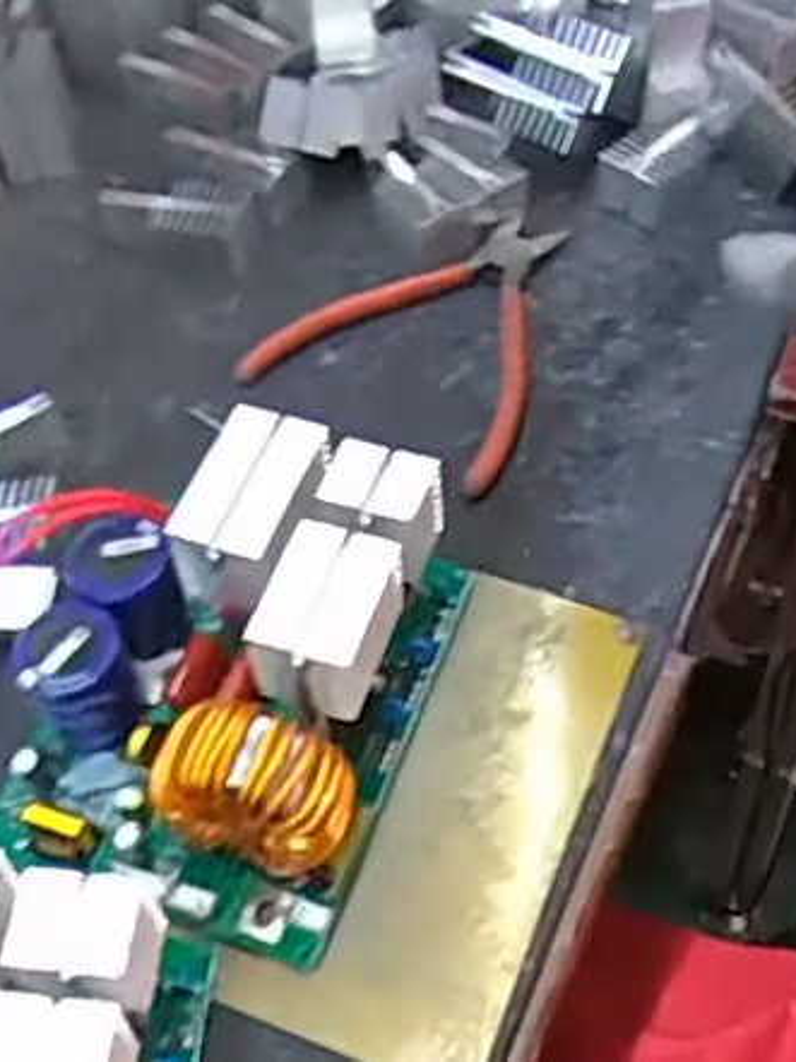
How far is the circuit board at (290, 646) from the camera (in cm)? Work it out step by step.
Edge pixels: (407, 450), (185, 925)
Real size across the line of sight: about 16.7 cm
Size in the image = sqrt((407 - 185)^2 + (925 - 450)^2) = 524 px
Focal length: about 1350 px
Depth = focal length * real size / size in the image = 1350 * 16.7 / 524 = 43.0 cm
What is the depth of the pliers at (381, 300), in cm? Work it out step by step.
Edge pixels: (235, 376), (569, 233)
Real size across the line of sight: about 14.8 cm
Size in the image = sqrt((569 - 235)^2 + (376 - 233)^2) = 363 px
Depth = focal length * real size / size in the image = 1350 * 14.8 / 363 = 55.0 cm
